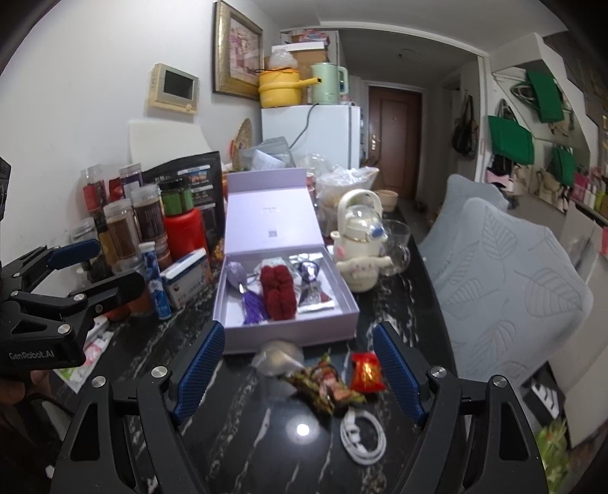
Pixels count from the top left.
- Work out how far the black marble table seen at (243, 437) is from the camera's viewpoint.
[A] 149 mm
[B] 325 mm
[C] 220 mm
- C
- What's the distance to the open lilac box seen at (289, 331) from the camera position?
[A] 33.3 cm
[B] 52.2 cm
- A
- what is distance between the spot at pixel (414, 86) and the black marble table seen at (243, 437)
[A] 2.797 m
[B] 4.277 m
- B
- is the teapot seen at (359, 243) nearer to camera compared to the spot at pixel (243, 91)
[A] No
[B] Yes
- B
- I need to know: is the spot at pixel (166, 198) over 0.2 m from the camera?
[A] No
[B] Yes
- B
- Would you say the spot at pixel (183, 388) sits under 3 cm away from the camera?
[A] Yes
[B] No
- B
